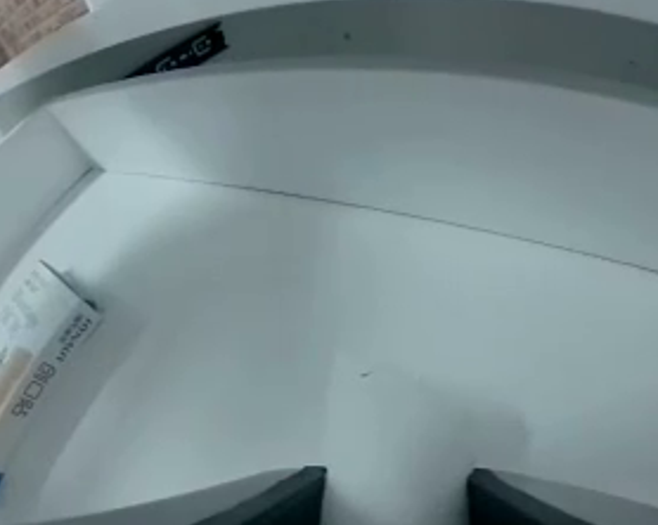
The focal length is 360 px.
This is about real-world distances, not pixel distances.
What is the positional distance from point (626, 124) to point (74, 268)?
32.8 cm

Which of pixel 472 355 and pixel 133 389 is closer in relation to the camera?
pixel 472 355

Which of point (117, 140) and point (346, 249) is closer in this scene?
point (346, 249)

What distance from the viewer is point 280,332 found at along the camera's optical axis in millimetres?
160

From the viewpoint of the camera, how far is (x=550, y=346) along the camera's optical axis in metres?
0.117

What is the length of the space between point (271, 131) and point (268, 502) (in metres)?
0.160

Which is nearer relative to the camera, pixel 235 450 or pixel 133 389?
pixel 235 450

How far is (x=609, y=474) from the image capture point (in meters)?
0.083

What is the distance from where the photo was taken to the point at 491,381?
117mm

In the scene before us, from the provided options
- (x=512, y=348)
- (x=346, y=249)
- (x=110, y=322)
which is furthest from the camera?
(x=110, y=322)

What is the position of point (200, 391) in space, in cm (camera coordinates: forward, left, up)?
(15.4, 5.9, -5.6)

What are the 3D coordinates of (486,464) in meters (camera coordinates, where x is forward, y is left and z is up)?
(0.101, -0.051, -0.068)

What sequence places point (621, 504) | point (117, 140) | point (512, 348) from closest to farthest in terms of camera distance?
1. point (621, 504)
2. point (512, 348)
3. point (117, 140)

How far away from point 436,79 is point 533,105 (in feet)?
0.112

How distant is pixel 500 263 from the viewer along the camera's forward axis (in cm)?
14.5

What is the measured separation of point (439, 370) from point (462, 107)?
0.320 ft

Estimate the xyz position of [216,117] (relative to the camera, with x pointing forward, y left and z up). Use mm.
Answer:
(189, 62, 78)

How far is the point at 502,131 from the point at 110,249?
10.09 inches

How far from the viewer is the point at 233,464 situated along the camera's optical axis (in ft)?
0.423

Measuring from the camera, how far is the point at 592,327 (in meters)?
0.114

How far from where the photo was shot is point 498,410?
11.0cm

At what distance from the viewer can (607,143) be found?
93mm

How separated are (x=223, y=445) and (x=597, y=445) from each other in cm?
14.2
